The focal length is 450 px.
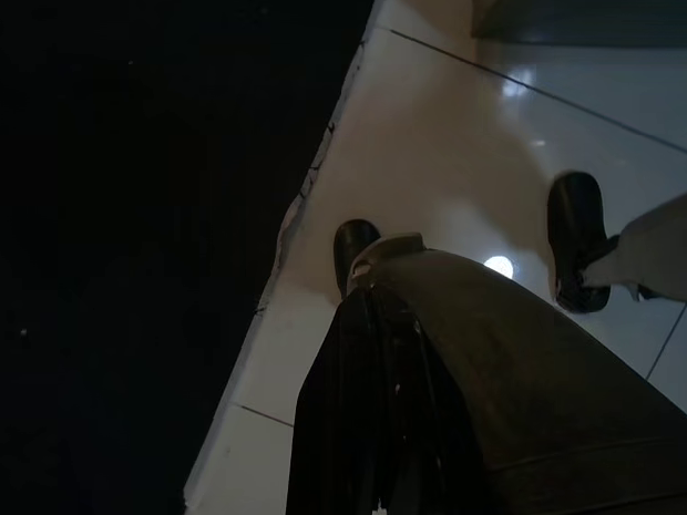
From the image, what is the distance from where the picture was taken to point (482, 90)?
23.44 inches

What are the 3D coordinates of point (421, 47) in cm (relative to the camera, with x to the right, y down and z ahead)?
(10.3, -27.9, 58.5)

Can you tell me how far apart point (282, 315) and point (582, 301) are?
1.352ft

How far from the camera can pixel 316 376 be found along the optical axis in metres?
0.077

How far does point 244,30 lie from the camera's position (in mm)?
557

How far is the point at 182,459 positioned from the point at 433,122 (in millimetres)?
590

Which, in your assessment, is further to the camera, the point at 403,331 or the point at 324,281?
the point at 324,281

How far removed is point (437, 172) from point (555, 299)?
0.252 metres

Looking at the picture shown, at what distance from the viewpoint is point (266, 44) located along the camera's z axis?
561 mm

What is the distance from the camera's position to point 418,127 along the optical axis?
1.963 ft

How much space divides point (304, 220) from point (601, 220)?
395 mm

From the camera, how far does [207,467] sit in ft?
2.098

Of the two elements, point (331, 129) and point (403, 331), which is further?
point (331, 129)

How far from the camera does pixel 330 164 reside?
1.960 ft

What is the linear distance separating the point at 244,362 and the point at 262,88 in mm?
375

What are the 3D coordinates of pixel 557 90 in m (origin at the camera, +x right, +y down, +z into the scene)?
(0.291, -0.227, 0.598)

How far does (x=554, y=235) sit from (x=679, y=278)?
27.0 centimetres

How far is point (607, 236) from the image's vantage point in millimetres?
622

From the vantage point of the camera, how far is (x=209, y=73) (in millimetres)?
564

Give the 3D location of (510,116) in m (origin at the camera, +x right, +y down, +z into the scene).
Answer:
(0.227, -0.191, 0.601)

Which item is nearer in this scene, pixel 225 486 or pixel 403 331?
pixel 403 331
